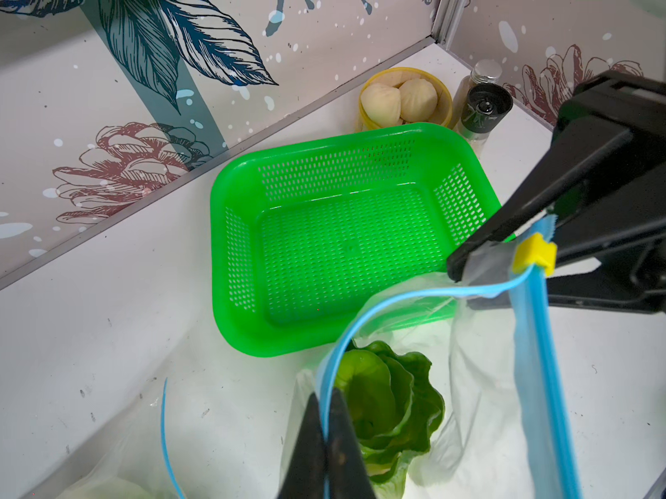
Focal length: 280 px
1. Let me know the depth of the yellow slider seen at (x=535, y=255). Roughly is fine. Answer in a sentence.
The yellow slider seen at (x=535, y=255) has a depth from the camera of 4in.
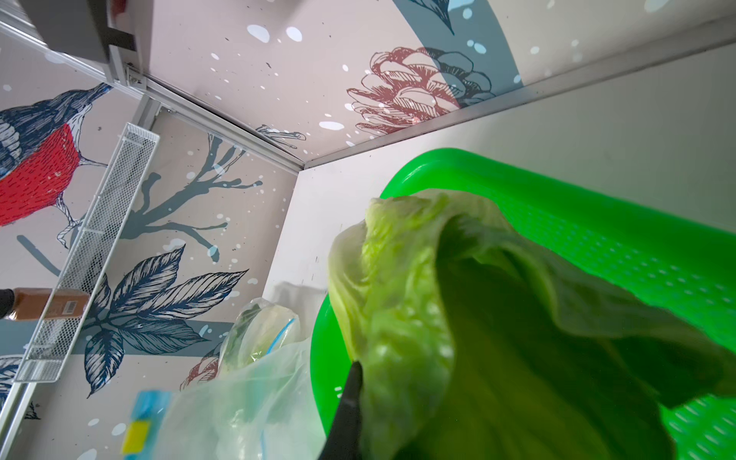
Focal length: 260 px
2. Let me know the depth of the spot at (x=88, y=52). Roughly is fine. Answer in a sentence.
The spot at (x=88, y=52) has a depth from the camera of 9in.
